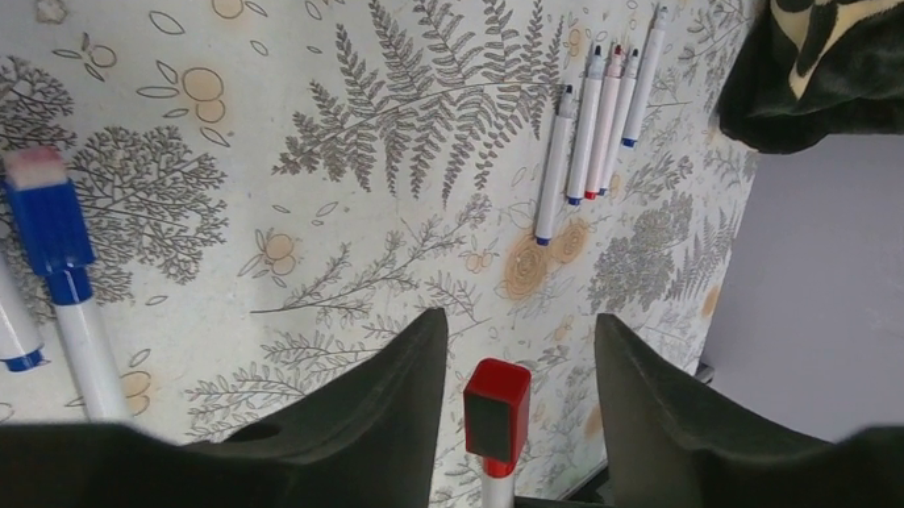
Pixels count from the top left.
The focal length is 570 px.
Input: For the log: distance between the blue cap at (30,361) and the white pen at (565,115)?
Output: 9 inches
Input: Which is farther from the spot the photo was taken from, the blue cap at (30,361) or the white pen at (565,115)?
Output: the white pen
